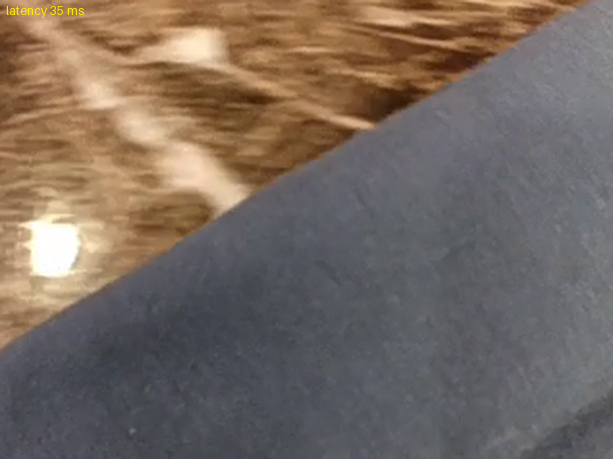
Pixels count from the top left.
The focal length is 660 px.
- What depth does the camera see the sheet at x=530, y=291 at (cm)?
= 9.6
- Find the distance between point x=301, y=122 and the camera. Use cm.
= 9.8
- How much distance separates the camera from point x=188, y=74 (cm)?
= 9.8
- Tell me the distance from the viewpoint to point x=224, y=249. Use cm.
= 9.6
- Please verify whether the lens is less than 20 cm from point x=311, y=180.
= yes
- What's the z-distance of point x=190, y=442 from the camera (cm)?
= 9.2
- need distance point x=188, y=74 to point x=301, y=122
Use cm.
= 1.9
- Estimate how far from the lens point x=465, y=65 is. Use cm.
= 9.8
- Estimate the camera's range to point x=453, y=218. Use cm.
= 9.7
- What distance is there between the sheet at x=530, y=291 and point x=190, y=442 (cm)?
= 5.5
